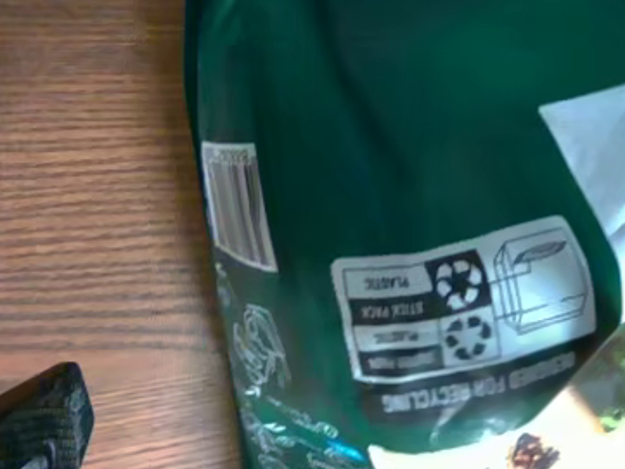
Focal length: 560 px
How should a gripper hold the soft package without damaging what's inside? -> Grip it gently, without squeezing hard.
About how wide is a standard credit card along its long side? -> A standard credit card is about 8.6 centimetres along its long side.
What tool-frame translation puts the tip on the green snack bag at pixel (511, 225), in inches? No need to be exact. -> Right: 1 inch, up: 1 inch, forward: 0 inches
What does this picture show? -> A dark green plastic package with a barcode and upside-down recycling labels lies on a brown wood-grain surface, with a dark gripper tip at the lower left.
